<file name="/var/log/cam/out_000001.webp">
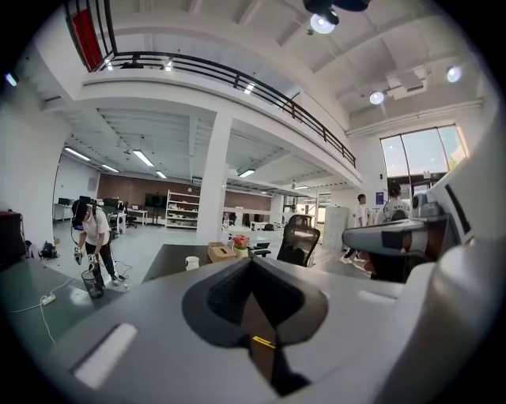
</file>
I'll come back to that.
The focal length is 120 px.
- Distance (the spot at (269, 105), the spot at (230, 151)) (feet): 5
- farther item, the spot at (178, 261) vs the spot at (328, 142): spot at (328, 142)
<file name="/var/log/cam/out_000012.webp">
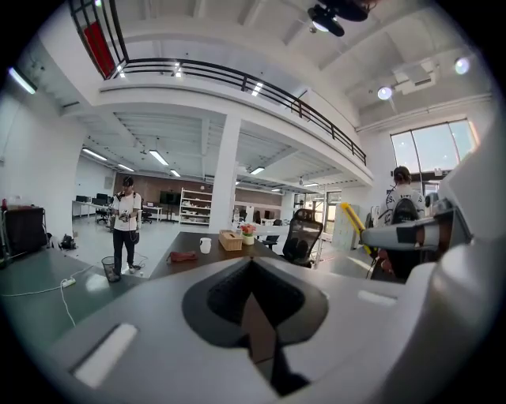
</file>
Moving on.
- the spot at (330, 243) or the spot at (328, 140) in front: spot at (328, 140)
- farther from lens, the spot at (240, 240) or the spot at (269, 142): spot at (269, 142)
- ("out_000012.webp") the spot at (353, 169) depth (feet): 9
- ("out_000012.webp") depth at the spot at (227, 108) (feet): 4
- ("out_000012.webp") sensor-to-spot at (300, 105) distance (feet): 7
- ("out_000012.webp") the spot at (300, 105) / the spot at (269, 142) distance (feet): 4
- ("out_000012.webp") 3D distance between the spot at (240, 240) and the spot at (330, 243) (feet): 17
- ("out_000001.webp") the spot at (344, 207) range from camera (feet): 13
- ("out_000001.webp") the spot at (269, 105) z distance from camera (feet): 5
